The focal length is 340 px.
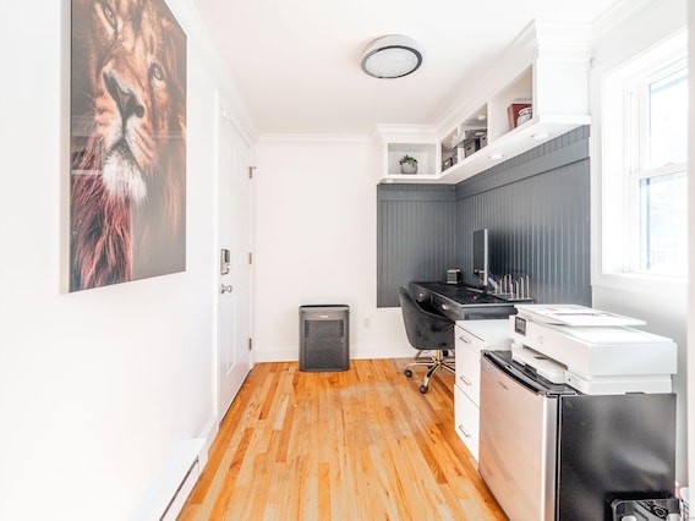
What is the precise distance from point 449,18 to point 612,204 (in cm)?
134

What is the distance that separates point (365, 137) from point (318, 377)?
8.45 feet

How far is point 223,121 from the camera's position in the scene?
2.39 m

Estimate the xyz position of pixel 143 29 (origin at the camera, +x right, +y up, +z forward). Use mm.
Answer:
(-745, 842, 1208)

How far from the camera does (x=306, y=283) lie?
3.73m

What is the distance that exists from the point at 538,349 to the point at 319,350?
2257 millimetres

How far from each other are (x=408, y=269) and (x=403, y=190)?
0.90 m

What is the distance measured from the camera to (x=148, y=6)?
1248 millimetres

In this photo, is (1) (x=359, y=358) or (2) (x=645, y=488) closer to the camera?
(2) (x=645, y=488)

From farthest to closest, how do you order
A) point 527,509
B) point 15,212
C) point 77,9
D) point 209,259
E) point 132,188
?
point 209,259, point 527,509, point 132,188, point 77,9, point 15,212

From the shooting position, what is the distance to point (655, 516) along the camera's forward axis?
4.06 ft

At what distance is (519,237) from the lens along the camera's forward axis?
2.70 metres

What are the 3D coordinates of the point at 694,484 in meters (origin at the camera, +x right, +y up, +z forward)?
(0.56, -0.36, 0.56)

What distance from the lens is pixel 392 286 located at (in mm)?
3821

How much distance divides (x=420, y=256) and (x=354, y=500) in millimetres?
2655

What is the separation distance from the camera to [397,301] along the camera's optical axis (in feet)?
12.6

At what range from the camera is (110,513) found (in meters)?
1.08

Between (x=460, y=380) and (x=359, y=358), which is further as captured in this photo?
(x=359, y=358)

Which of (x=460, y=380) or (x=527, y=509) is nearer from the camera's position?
(x=527, y=509)

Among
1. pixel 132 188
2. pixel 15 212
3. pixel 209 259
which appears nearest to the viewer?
pixel 15 212

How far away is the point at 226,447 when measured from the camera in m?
2.08

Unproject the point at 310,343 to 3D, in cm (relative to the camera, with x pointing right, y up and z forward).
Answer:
(-38, -84, 341)

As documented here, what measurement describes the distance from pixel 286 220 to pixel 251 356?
4.89 ft
